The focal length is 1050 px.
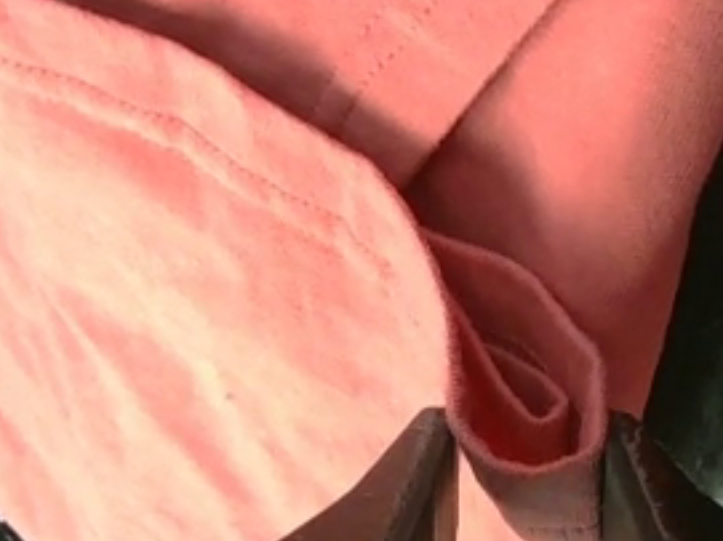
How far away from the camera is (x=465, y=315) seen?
0.526 feet

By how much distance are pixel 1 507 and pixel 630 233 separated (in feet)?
0.75

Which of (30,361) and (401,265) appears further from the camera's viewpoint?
(30,361)

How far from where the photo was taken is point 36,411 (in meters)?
0.28

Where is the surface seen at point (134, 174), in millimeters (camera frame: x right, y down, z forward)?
(-38, -17, 190)

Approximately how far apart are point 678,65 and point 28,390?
0.669ft

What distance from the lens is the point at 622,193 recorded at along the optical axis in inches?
5.49

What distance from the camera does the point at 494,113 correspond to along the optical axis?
5.89 inches

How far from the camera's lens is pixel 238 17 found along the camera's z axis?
0.17 metres

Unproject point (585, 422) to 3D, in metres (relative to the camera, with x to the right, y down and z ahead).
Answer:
(0.032, 0.022, 0.146)

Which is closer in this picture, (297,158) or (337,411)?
(297,158)

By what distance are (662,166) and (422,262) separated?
39mm

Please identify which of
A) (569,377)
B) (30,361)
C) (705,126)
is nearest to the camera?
(705,126)

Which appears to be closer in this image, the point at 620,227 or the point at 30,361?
the point at 620,227

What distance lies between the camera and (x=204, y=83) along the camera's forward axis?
172 mm

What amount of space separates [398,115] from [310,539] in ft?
0.26

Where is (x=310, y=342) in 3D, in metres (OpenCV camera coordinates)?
(-0.008, 0.013, 0.185)

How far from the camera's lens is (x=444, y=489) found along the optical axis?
123mm

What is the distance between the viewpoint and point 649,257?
0.471ft

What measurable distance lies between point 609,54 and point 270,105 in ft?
0.19

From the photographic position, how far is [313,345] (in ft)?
0.61

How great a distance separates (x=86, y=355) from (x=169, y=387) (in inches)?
1.14

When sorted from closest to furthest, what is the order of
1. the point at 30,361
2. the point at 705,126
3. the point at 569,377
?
1. the point at 705,126
2. the point at 569,377
3. the point at 30,361
